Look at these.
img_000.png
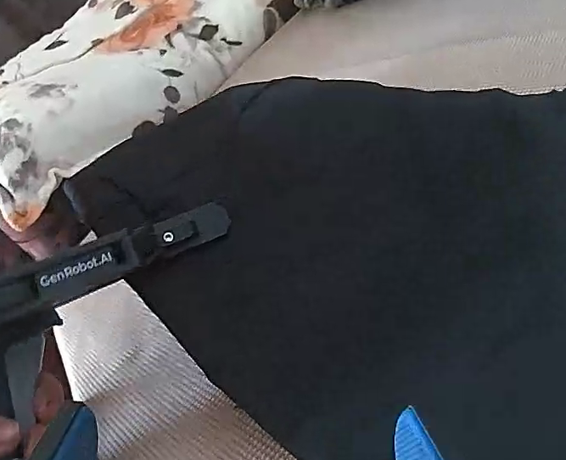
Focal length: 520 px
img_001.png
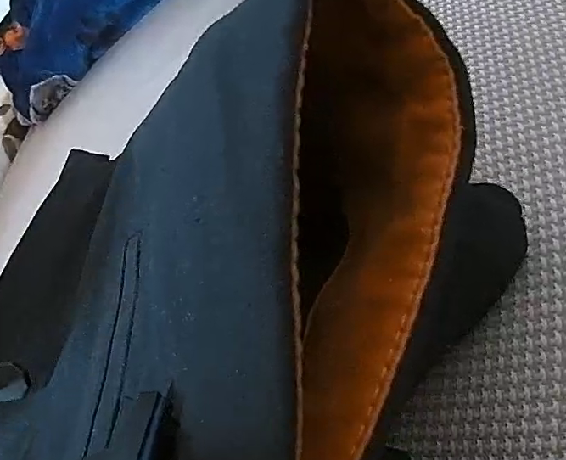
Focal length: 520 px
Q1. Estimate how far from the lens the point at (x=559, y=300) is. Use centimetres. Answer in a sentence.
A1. Looking through the camera, the point at (x=559, y=300) is about 10.0 centimetres away.

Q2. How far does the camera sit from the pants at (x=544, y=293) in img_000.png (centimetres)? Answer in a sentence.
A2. The pants at (x=544, y=293) in img_000.png has a depth from the camera of 16.5 centimetres.

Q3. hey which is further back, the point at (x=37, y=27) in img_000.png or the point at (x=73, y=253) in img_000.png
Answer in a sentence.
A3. Ranking the point at (x=37, y=27) in img_000.png and the point at (x=73, y=253) in img_000.png by depth, the farther comes out as the point at (x=37, y=27) in img_000.png.

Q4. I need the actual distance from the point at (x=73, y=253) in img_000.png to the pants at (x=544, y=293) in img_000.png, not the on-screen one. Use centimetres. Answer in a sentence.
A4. As the crow flies, the point at (x=73, y=253) in img_000.png to the pants at (x=544, y=293) in img_000.png is 18.1 centimetres.

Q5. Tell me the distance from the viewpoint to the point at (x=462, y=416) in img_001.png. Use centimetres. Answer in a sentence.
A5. By my estimate, the point at (x=462, y=416) in img_001.png is 10.5 centimetres from the camera.

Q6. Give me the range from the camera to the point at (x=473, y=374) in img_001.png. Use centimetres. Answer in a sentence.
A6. Relative to the camera, the point at (x=473, y=374) in img_001.png sits at a depth of 10.7 centimetres.

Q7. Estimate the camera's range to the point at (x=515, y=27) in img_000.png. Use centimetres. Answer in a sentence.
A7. From where the picture was taken, the point at (x=515, y=27) in img_000.png is about 33.5 centimetres away.

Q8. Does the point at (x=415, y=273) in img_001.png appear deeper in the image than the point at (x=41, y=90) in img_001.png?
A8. nope

